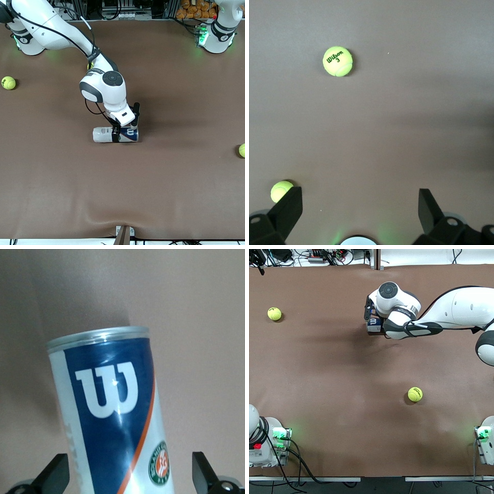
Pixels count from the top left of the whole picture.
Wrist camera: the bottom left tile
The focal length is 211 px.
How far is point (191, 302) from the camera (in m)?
0.213
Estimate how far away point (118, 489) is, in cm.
12.2
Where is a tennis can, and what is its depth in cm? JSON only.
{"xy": [112, 428], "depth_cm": 12.0}
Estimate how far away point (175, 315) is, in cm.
21.0
